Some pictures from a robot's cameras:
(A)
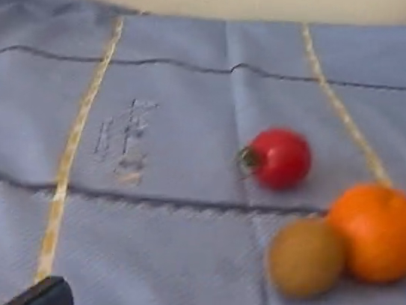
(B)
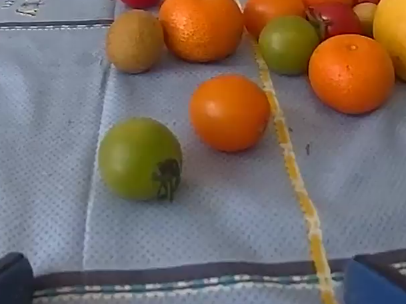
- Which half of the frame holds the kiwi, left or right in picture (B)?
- left
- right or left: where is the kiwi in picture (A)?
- right
